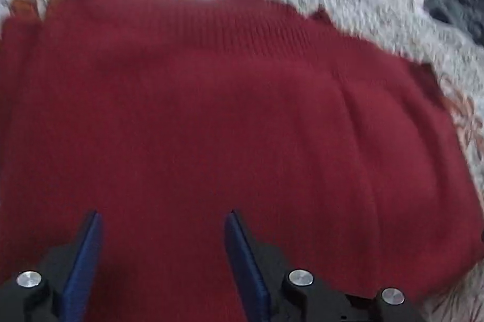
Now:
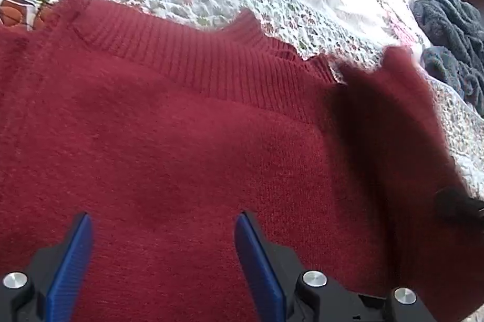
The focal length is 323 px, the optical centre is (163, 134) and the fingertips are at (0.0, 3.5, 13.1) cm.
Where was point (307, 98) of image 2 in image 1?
[313, 46]
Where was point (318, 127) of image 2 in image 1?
[326, 70]
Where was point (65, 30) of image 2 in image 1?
[75, 12]
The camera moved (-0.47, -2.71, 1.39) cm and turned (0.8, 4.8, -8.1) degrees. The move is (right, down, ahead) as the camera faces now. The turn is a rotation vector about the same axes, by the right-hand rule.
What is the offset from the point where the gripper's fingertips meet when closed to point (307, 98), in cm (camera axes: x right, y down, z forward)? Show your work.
Match in image 1: (313, 46)
Lens distortion: too large to triangulate
Estimated depth ≈ 26.8 cm
Right of the camera ≈ 12.9 cm
Down from the camera ≈ -3.2 cm
From the fingertips = (right, down, depth) − fingertips = (12.9, -3.2, 26.8) − (0.0, 3.5, 13.1) = (12.9, -6.7, 13.7) cm
Would the fingertips close on that exact spot? no
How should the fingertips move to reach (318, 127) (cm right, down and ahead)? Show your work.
Match in image 1: (326, 70)
Lens distortion: too large to triangulate
Estimated depth ≈ 25.3 cm
Right of the camera ≈ 13.2 cm
Down from the camera ≈ -0.6 cm
From the fingertips = (right, down, depth) − fingertips = (13.2, -0.6, 25.3) − (0.0, 3.5, 13.1) = (13.2, -4.1, 12.2) cm
Would the fingertips close on that exact spot? no
